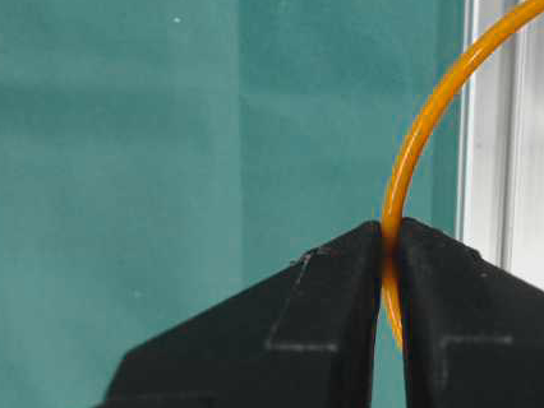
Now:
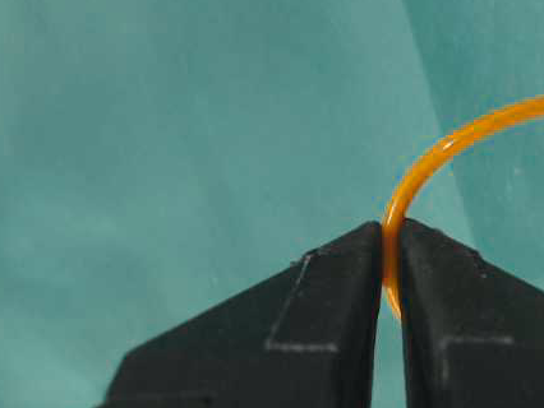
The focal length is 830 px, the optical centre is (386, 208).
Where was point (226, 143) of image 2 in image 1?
out of view
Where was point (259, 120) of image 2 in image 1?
out of view
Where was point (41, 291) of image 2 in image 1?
out of view
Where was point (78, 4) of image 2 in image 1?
out of view
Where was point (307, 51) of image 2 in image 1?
out of view
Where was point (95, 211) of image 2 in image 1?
out of view
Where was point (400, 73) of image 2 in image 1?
out of view
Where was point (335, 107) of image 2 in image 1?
out of view
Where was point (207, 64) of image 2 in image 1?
out of view
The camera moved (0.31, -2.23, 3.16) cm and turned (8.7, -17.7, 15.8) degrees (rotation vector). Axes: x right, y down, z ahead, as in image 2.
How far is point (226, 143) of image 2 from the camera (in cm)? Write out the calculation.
In image 1: out of view, so can't triangulate
Estimated depth ≈ 30.5 cm
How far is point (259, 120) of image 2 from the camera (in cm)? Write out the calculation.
In image 1: out of view, so can't triangulate
Estimated depth ≈ 30.1 cm
